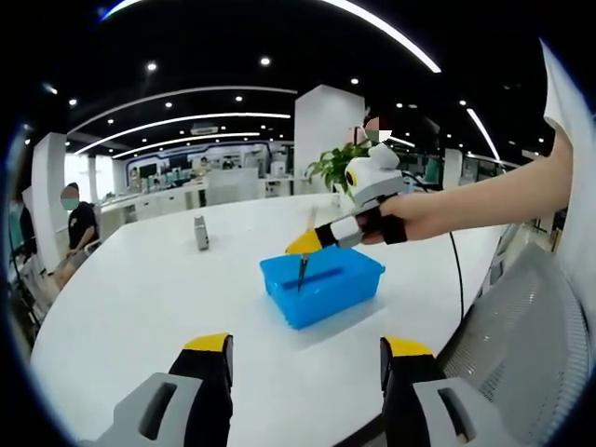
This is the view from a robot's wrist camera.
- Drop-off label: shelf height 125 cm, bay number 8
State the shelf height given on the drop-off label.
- The shelf height on the label is 125 cm.
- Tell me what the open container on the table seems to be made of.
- It seems to be made of plastic.
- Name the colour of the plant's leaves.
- The plant's leaves are green.
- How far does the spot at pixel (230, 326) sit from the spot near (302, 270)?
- 13.0 cm or so.
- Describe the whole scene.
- A white table stands in a large room with a dark ceiling and bright strip lights, with counters, a leafy plant and people in the background. An arm reaches in from the right, holding a white, black and yellow device over an open container on the table. Two gripper fingers are visible at the bottom of the view.
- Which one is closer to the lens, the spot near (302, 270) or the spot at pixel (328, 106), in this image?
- Going with the spot near (302, 270).
